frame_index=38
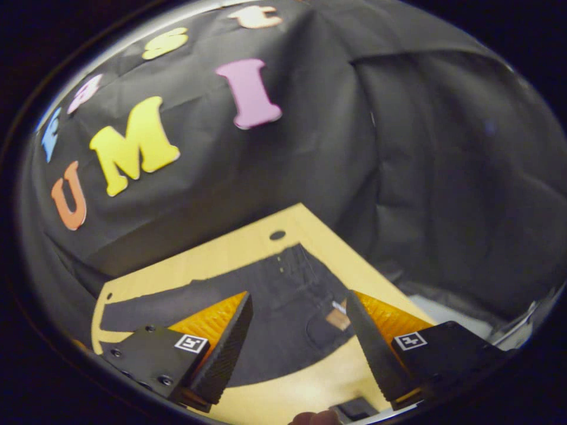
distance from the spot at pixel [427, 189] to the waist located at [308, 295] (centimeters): 68
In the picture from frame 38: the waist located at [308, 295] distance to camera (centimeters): 35
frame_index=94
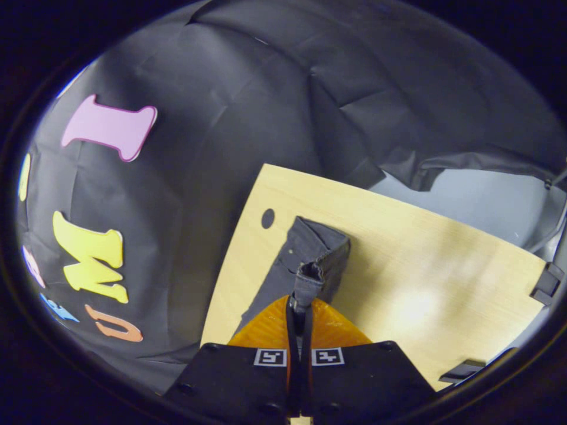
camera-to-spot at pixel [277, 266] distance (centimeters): 38
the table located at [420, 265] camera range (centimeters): 20
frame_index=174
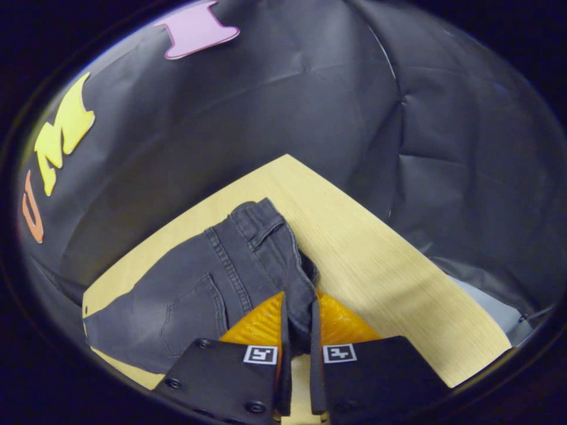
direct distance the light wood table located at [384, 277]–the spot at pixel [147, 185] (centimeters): 46
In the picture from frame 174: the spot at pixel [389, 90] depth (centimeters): 37
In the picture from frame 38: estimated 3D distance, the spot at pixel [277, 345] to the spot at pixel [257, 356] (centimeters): 5
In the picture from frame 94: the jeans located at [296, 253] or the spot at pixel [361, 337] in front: spot at pixel [361, 337]
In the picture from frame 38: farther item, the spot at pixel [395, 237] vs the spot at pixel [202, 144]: spot at pixel [395, 237]
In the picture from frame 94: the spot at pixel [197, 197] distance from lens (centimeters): 50
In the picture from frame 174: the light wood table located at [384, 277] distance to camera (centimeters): 13
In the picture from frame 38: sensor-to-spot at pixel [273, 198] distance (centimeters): 70
